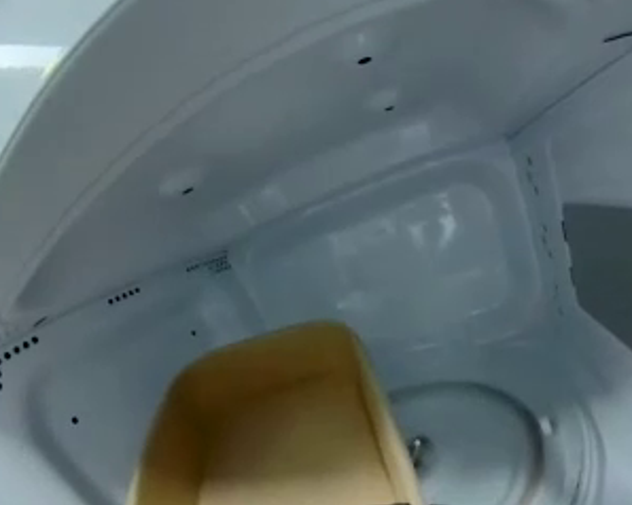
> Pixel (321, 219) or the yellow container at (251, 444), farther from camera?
pixel (321, 219)
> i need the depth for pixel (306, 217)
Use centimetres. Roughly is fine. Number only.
30
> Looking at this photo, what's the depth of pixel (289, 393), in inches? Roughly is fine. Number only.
7
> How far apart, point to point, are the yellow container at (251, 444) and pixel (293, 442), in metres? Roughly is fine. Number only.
0.03
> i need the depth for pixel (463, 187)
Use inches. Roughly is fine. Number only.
10
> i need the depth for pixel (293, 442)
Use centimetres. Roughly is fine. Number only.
15
